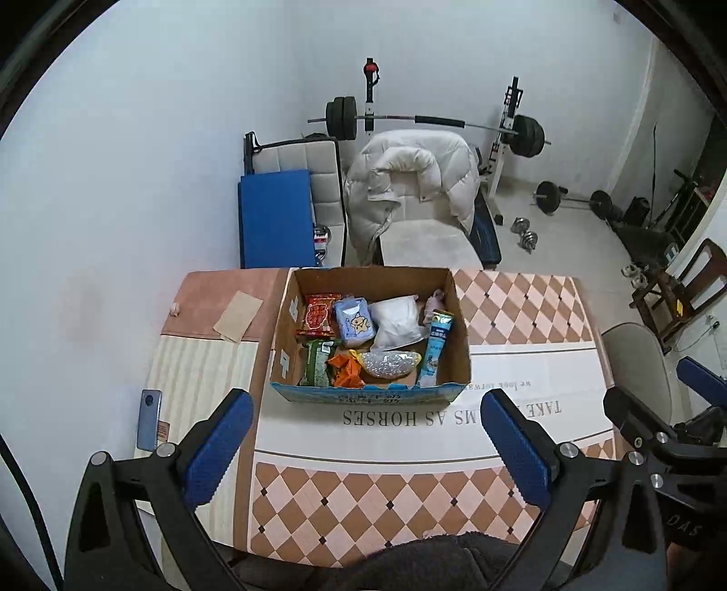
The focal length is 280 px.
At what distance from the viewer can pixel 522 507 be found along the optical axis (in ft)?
1.299

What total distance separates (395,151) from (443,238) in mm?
478

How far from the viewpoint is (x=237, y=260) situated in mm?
1142

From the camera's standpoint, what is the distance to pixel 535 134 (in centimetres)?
135.5

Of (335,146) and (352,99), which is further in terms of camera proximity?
(352,99)

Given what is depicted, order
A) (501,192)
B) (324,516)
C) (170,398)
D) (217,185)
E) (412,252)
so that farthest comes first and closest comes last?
(501,192) → (412,252) → (217,185) → (170,398) → (324,516)

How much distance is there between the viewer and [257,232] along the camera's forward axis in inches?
44.60

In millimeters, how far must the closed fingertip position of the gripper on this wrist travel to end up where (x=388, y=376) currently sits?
438

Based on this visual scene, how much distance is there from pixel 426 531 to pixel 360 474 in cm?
18.3

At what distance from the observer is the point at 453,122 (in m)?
1.534

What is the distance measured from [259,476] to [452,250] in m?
1.172

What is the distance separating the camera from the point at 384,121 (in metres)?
1.718

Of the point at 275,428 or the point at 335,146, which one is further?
the point at 335,146

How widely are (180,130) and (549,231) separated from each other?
8.355 feet

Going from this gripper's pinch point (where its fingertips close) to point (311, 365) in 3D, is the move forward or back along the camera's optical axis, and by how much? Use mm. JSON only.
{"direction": "forward", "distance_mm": 420}

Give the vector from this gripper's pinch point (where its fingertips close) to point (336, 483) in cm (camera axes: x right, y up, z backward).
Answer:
(-4.8, -30.4, -33.4)

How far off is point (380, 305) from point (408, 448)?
0.316 metres

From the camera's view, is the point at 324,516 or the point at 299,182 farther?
the point at 299,182

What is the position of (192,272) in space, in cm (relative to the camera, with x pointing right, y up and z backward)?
(-57.2, 13.3, -80.5)

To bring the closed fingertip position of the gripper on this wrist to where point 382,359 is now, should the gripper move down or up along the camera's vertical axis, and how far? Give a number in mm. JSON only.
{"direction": "down", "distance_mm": 64}

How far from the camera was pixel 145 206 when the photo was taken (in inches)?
21.86

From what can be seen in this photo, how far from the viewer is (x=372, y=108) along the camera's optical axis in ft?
5.221

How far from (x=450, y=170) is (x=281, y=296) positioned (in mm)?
977

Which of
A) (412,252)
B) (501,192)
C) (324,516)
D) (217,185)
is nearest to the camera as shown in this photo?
(324,516)

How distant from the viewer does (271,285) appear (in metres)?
0.757

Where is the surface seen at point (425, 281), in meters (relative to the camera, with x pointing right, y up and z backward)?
(0.153, 0.070, -0.636)

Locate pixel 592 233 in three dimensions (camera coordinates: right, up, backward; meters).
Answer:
(2.242, 0.753, -1.890)
